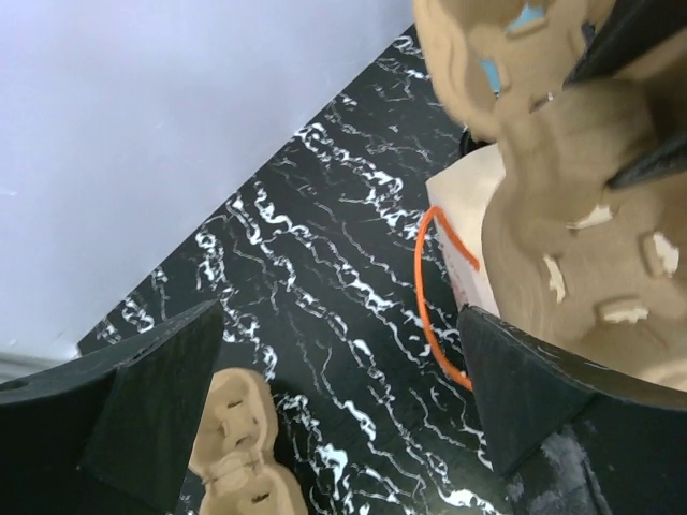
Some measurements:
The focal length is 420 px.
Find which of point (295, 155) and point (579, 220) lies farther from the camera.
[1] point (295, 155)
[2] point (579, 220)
1
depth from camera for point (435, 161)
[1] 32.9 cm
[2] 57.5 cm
2
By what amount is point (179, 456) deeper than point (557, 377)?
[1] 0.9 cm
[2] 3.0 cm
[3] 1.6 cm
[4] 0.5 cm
2
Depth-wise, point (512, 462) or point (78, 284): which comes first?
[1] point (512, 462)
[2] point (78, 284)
1
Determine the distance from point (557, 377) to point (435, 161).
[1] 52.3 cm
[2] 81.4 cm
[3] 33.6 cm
1
